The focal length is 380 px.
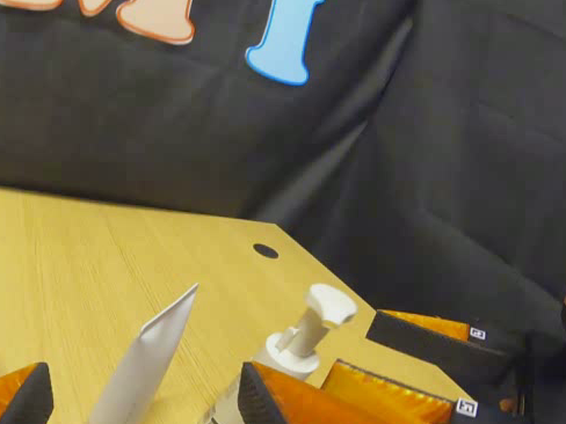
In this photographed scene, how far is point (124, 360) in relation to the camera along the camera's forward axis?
0.179 meters

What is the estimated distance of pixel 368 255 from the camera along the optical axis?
0.865 metres

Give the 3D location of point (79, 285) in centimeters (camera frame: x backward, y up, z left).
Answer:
(-36.5, -9.7, 22.5)

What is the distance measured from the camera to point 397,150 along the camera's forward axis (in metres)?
0.869

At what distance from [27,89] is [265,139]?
0.460m

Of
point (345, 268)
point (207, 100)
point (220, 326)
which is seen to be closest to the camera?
point (220, 326)

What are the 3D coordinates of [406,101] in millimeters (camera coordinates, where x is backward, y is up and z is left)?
(-867, 303, -330)

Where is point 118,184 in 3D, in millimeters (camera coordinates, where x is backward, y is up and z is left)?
(-599, 56, 283)

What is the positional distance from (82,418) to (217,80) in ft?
2.002

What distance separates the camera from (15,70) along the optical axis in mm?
393

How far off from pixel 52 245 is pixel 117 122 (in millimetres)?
260

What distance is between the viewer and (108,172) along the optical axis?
1.883 feet

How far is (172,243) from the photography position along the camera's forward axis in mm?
574

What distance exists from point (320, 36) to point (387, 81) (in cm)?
26.2

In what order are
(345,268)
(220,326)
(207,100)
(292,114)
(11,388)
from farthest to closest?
(345,268), (292,114), (207,100), (220,326), (11,388)

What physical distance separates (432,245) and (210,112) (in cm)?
54.8

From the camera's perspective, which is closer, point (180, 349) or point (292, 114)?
point (180, 349)

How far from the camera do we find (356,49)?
2.632 ft

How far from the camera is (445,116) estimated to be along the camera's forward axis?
2.593 feet

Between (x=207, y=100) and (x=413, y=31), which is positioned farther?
(x=413, y=31)

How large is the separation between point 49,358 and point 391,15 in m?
1.058

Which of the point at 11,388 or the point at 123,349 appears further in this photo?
the point at 123,349

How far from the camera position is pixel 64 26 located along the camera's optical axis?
408mm
